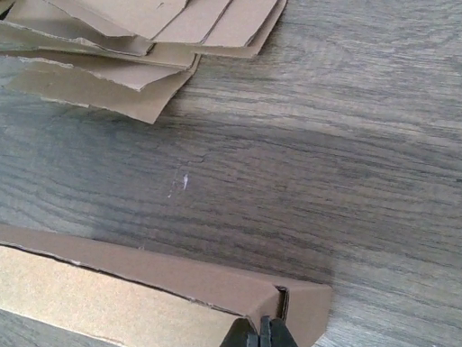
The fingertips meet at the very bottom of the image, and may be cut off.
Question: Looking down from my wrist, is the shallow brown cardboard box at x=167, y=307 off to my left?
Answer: Yes.

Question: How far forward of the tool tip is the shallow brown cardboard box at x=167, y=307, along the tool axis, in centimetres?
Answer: ~1.2 cm.

